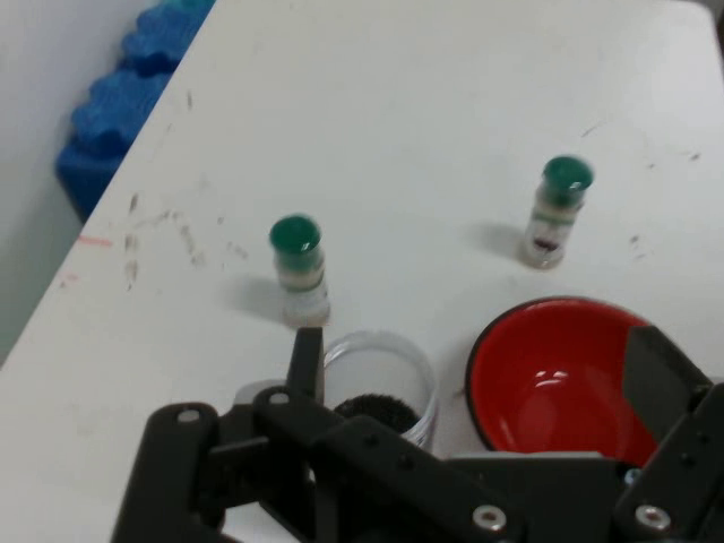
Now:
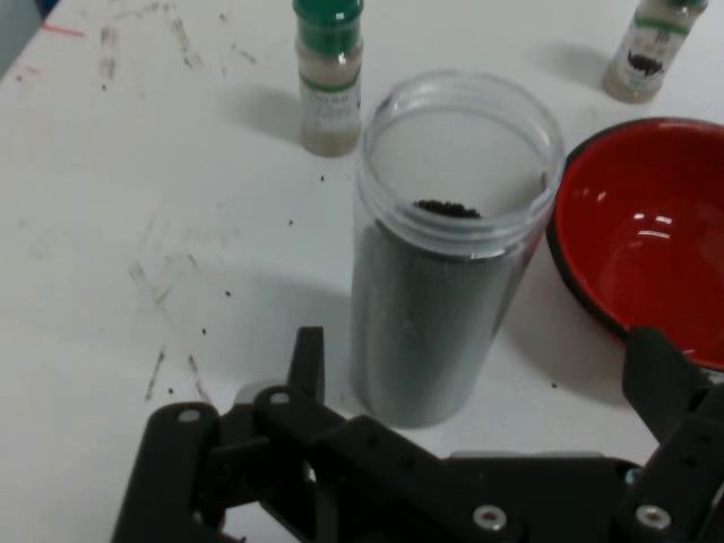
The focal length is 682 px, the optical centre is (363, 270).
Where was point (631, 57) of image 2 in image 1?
[535, 239]
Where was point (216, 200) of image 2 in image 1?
[219, 376]
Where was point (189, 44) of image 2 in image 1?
[194, 245]
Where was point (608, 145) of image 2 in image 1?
[510, 323]
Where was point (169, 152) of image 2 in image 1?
[181, 338]
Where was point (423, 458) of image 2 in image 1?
on the gripper
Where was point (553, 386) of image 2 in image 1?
hidden
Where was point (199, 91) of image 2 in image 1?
[203, 284]
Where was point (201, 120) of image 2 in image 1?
[206, 309]
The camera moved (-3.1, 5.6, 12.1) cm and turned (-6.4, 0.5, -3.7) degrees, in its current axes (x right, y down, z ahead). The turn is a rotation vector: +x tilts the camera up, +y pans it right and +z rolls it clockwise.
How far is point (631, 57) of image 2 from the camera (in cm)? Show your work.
Same point in image 1: (535, 239)
Lens distortion: small
Corrected for the turn = (535, 239) rotated by (6.4, -0.5, 3.7) degrees = (535, 173)
Shift in y = 173 − 57 = 116 px
Pixels from centre = 173 − 270 = -97 px
Depth = (focal length × move down − pixels from centre × move ahead) ÷ shift = (682 × 5.6 − (-97) × 12.1) ÷ 116 = (3819.2 − (-1173.7)) ÷ 116 = 4992.9 ÷ 116 = 43.0 cm
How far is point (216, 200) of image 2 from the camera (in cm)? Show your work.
Same point in image 1: (219, 376)
Lens distortion: small
Corrected for the turn = (219, 376) rotated by (6.4, -0.5, 3.7) degrees = (210, 290)
Shift in y = 290 − 200 = 90 px
Pixels from centre = 290 − 270 = 20 px
Depth = (focal length × move down − pixels from centre × move ahead) ÷ shift = (682 × 5.6 − 20 × 12.1) ÷ 90 = (3819.2 − 242) ÷ 90 = 3577.2 ÷ 90 = 39.7 cm
